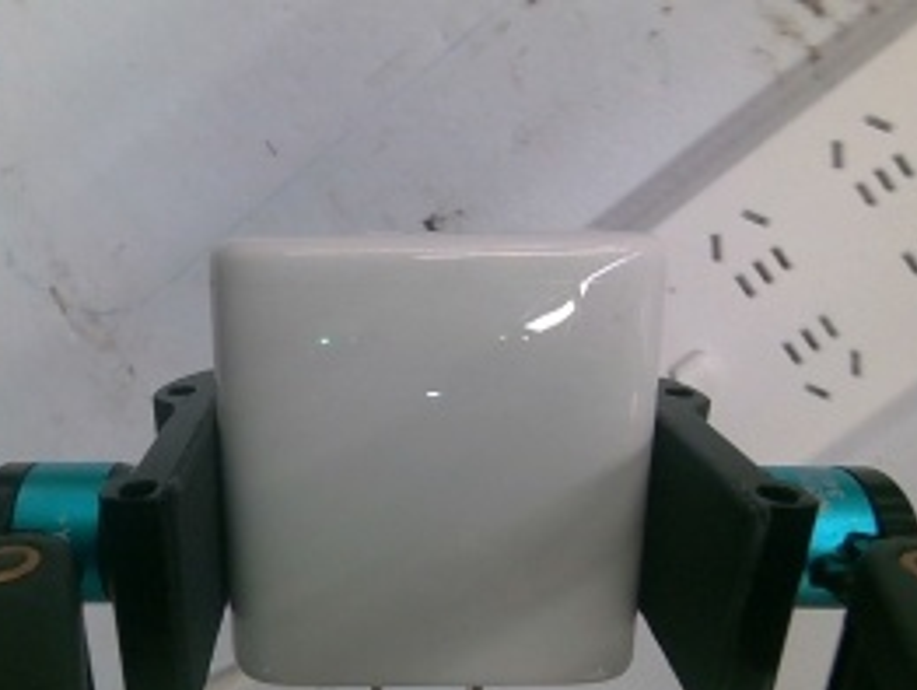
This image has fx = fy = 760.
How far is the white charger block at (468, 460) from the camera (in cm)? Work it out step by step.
Actual size ≈ 5.1 cm
Edges: (225, 460), (649, 460)
Apparent size = 649 − 225 = 424 px
Depth = focal length × actual size ÷ apparent size = 760 × 5.1 ÷ 424 = 9.1 cm
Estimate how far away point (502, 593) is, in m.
0.094
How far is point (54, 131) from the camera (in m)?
0.243
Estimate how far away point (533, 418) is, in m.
0.089
